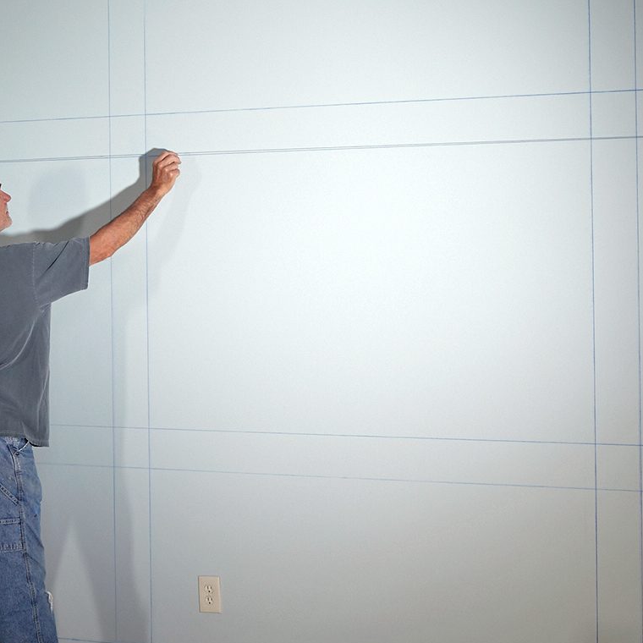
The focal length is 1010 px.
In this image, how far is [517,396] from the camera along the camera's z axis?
2.77 m

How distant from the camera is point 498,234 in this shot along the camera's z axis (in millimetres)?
2780

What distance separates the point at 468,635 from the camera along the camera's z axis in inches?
111

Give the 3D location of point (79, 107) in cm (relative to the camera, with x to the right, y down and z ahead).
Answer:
(-75, -66, 313)

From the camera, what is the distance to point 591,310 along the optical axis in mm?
2707

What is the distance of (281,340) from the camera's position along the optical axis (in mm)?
2966

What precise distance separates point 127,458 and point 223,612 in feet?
1.83

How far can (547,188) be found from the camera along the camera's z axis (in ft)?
8.99

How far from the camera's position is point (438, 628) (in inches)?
112

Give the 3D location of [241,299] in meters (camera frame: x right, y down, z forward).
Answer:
(-0.24, -0.07, 2.99)

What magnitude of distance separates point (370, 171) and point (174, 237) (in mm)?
625

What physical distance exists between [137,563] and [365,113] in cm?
152

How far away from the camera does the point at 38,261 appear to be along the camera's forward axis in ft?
8.92

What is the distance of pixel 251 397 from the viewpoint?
299 centimetres

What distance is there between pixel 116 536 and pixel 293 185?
3.98 feet

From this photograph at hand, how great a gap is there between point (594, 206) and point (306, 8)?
100 cm

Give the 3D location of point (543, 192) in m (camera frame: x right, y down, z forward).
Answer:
(0.60, -0.35, 2.74)

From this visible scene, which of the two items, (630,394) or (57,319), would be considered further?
(57,319)

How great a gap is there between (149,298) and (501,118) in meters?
1.16
